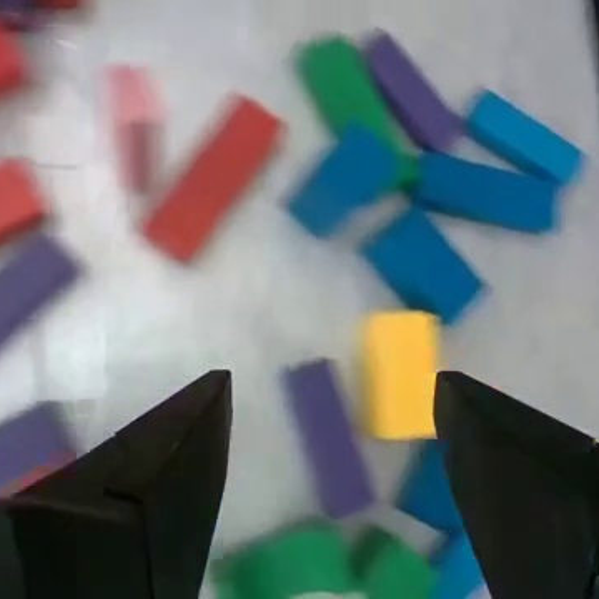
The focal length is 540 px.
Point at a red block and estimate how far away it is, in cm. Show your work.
Position in the image: (198, 200)
Opposite edges: (164, 248), (264, 109)
Apparent span = √((264 − 164)² + (248 − 109)²) = 171 px
Physical span ≈ 9.0 cm
Depth = focal length × physical span / apparent span = 540 × 9.0 / 171 = 28.4 cm
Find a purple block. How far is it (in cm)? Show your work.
Position in the image: (341, 480)
Opposite edges: (305, 365), (352, 513)
Apparent span = √((352 − 305)² + (513 − 365)²) = 155 px
Physical span ≈ 7.4 cm
Depth = focal length × physical span / apparent span = 540 × 7.4 / 155 = 25.8 cm
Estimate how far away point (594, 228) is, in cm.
33.7
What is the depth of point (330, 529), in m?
0.250
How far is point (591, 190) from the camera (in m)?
0.341
